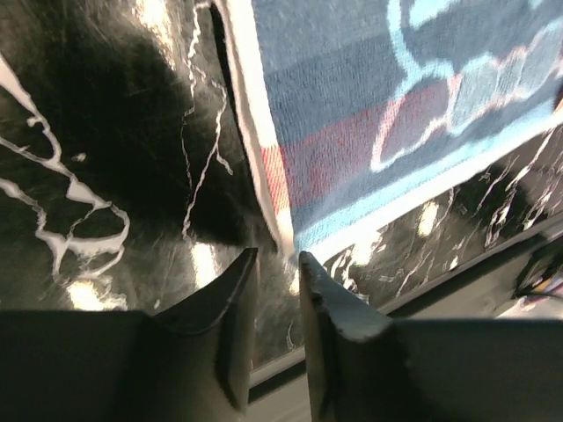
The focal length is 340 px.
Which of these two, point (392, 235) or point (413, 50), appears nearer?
point (413, 50)

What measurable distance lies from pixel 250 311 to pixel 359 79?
0.328 feet

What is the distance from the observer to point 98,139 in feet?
0.33

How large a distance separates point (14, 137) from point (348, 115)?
11.1cm

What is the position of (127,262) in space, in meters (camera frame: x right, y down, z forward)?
(-0.058, 0.018, 0.128)

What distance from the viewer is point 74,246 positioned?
115 millimetres

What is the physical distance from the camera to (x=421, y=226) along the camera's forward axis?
0.730ft

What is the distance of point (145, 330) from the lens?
0.130ft

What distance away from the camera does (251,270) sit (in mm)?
127

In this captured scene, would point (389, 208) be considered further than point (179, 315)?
Yes

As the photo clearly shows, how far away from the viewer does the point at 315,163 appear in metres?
0.14

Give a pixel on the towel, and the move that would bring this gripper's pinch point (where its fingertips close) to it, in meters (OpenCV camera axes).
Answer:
[396,97], offset (0.050, -0.069, -0.003)

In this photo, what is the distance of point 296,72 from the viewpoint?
0.12 meters

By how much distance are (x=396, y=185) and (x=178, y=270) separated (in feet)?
0.38

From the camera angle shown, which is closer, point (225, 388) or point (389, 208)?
point (225, 388)

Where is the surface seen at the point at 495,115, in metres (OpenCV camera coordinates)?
(0.118, -0.055, 0.189)

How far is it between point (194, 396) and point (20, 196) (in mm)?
80

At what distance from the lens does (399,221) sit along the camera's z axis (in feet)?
0.67
